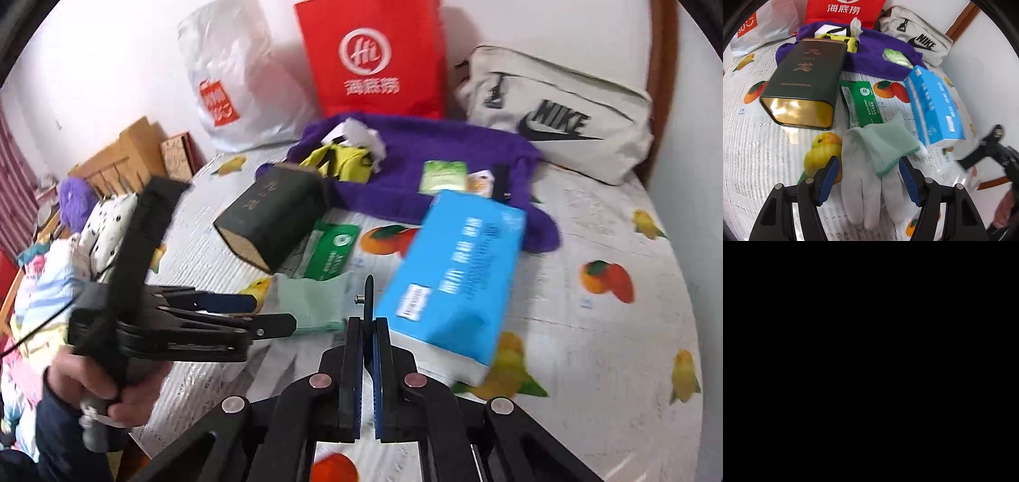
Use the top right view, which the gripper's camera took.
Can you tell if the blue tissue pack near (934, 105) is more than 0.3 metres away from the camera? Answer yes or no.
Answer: no
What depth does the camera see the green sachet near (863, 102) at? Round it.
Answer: about 0.17 metres
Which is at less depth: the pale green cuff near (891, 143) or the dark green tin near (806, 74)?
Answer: the dark green tin
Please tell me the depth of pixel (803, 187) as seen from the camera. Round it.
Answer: about 0.06 metres
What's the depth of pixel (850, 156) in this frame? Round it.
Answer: about 0.12 metres
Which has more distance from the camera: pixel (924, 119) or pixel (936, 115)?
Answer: pixel (924, 119)
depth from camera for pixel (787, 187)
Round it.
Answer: about 0.06 metres
